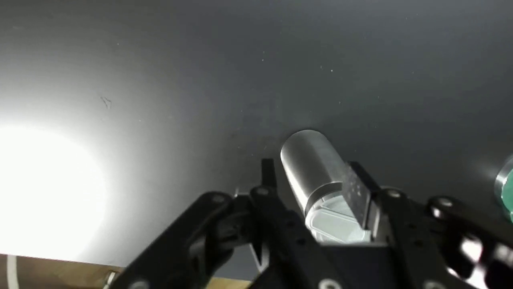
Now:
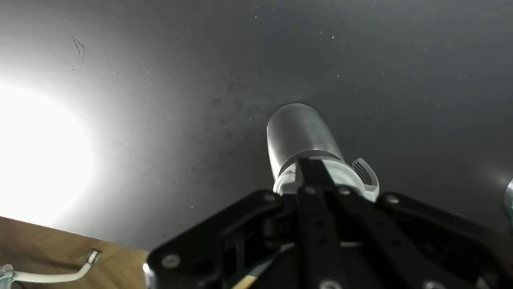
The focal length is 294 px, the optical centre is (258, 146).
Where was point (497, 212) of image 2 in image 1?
[489, 202]
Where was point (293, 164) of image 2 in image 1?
[320, 200]
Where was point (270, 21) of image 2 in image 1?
[275, 62]
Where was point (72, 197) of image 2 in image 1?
[108, 234]
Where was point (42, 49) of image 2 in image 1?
[72, 107]
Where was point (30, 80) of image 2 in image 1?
[63, 135]
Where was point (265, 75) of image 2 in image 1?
[275, 108]
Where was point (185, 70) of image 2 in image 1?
[203, 112]
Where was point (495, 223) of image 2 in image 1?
[488, 211]
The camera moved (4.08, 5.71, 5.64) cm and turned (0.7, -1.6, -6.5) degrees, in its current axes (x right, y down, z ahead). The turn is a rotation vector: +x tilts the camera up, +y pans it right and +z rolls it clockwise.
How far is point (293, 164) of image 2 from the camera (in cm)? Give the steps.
Match in image 1: (320, 200)
Lens distortion: small
Without the rotation = (320, 200) rotated by (-0.7, 1.6, 6.5) degrees = (322, 211)
Parallax in y = 211 - 164 = 47 px
Pixels from centre = 211 - 146 = 65 px
Depth = (focal length · move down - pixels from centre · move ahead) / parallax = (294 · 5.71 - 65 · 5.64) / 47 = (1678.74 - 366.6) / 47 = 1312.14 / 47 = 27.9 cm
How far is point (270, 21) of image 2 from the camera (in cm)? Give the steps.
Match in image 1: (275, 62)
Lens distortion: small
Without the rotation = (275, 62) rotated by (-0.7, 1.6, 6.5) degrees = (292, 69)
Parallax in y = 69 - 21 = 48 px
Pixels from centre = 69 - 146 = -77 px
Depth = (focal length · move down - pixels from centre · move ahead) / parallax = (294 · 5.71 - (-77) · 5.64) / 48 = (1678.74 - (-434.28)) / 48 = 2113.02 / 48 = 44.0 cm
